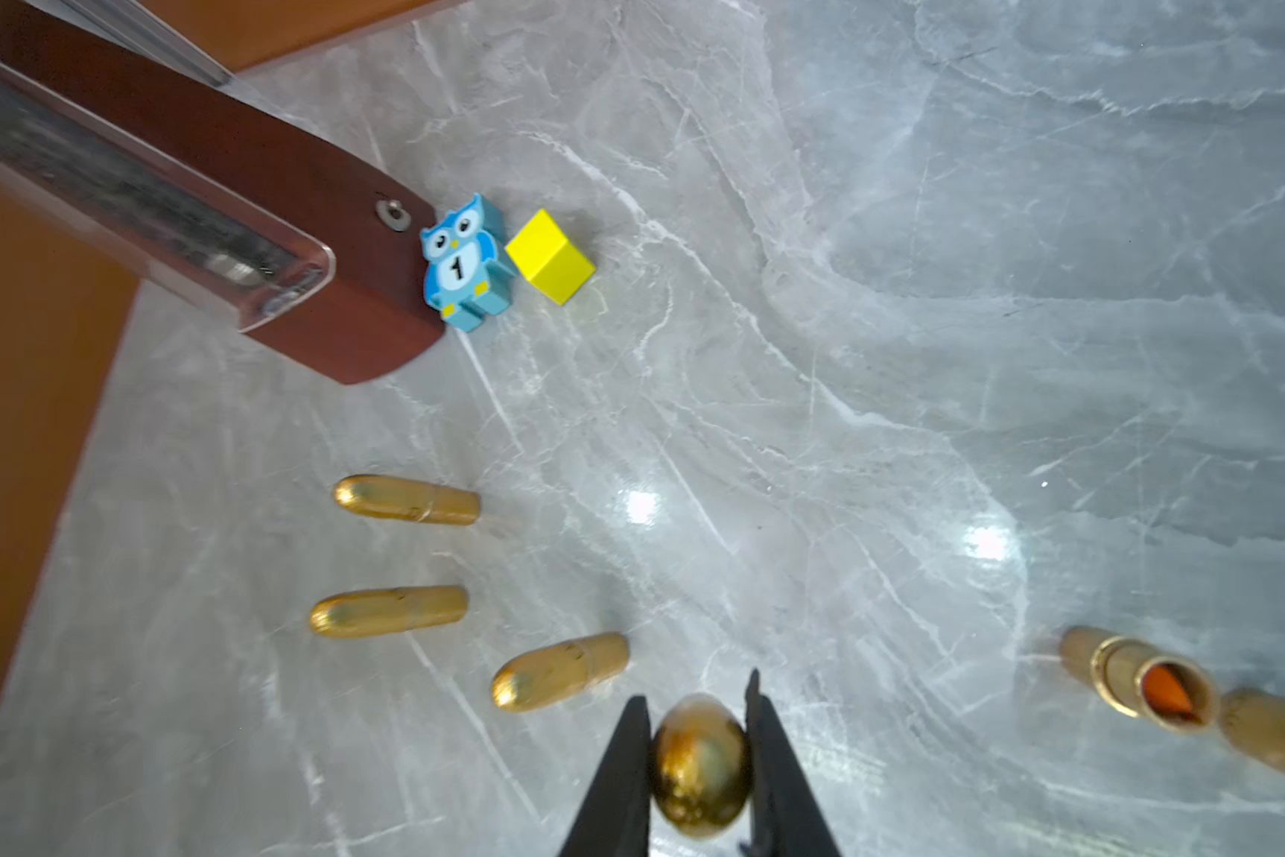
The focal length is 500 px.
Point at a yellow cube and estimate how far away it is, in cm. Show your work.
Pixel: (553, 265)
Edge pixels: (528, 280), (569, 239)
Size in the image = √((569 - 528)² + (280 - 239)²) = 58 px
Physical size ≈ 2.9 cm
Distance from the camera = focal length × physical size / size in the image = 500 × 2.9 / 58 = 25.0 cm
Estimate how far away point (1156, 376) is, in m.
0.182
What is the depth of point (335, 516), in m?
0.322
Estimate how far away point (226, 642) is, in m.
0.334
